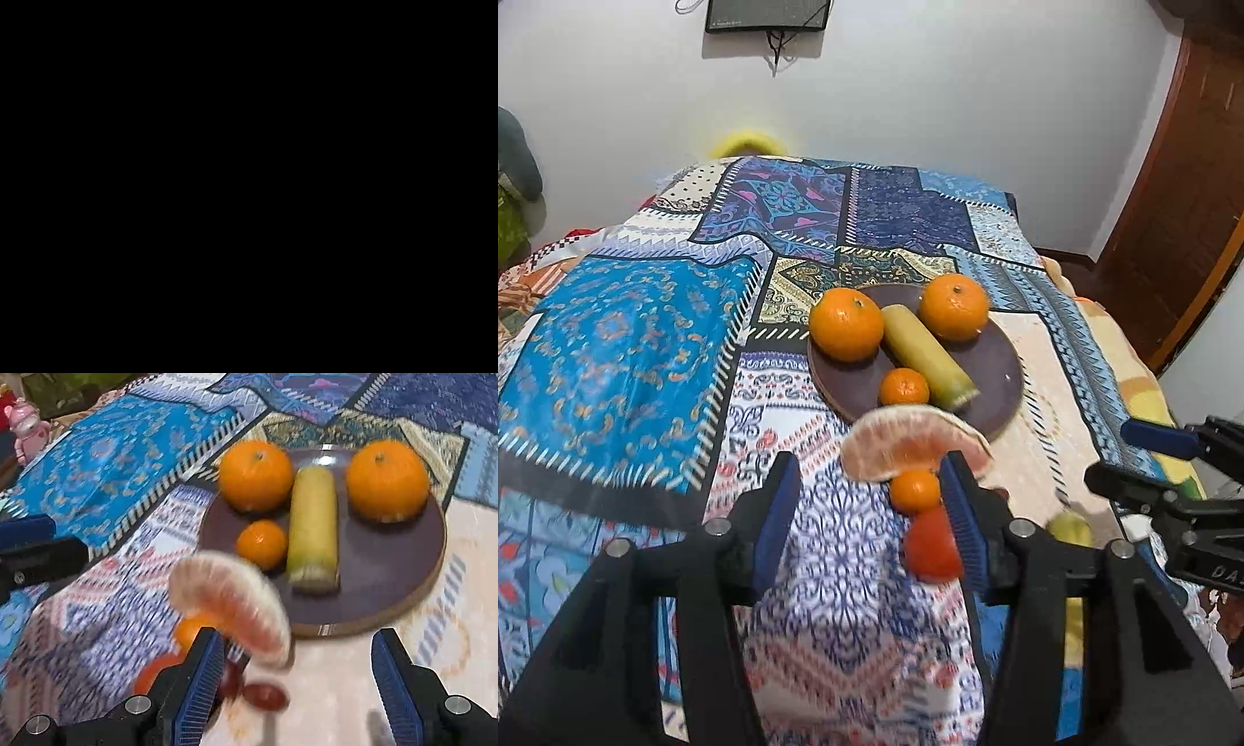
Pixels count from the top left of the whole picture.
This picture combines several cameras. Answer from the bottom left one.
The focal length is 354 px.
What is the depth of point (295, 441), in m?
0.379
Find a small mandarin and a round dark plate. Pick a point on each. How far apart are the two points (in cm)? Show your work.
Small mandarin: pixel (261, 543), depth ~ 24.6 cm
Round dark plate: pixel (419, 567), depth ~ 24.0 cm
Gap across the image ~ 11.3 cm
Depth gap = 24.6 - 24.0 = 0.6 cm
Distance = sqrt(gap across the image**2 + depth gap**2) = sqrt(11.3**2 + 0.6**2) = 11.3 cm
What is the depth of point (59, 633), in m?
0.230
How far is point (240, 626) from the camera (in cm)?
21.0
